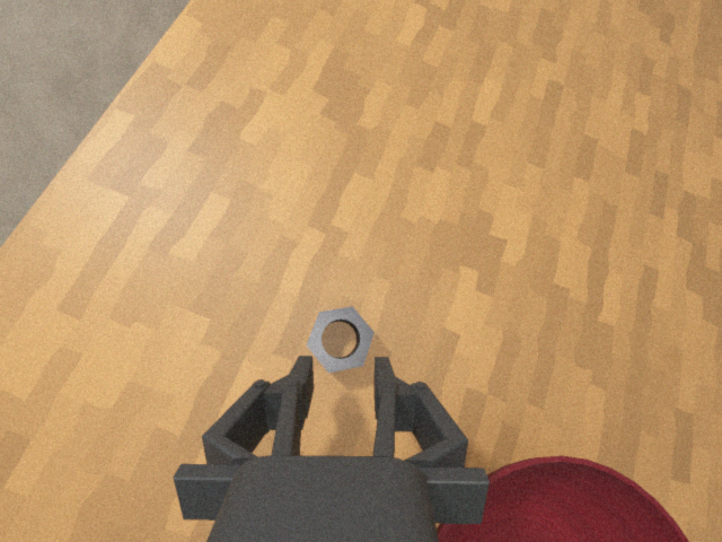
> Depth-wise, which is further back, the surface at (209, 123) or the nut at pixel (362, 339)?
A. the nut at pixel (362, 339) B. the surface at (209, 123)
B. the surface at (209, 123)
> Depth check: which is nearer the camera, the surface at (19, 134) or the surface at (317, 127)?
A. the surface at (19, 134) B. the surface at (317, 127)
B. the surface at (317, 127)
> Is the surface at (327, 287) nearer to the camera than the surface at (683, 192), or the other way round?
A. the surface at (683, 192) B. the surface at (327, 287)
B. the surface at (327, 287)
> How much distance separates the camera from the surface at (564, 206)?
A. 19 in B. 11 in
B. 11 in
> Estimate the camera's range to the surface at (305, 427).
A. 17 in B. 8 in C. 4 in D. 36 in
B. 8 in
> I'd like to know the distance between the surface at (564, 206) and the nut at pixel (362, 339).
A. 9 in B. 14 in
A. 9 in
